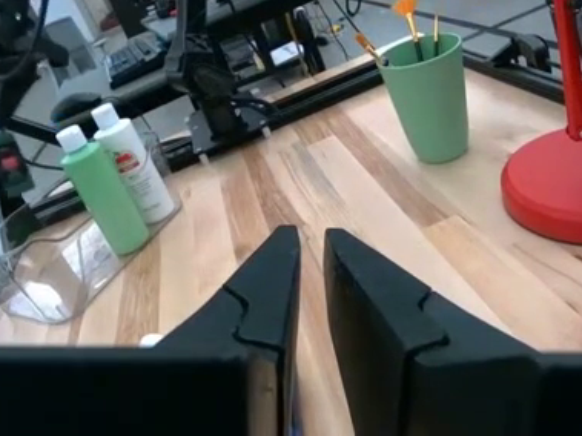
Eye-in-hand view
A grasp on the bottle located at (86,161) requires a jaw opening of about 0.048 m.
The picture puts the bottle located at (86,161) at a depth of 0.566 m.
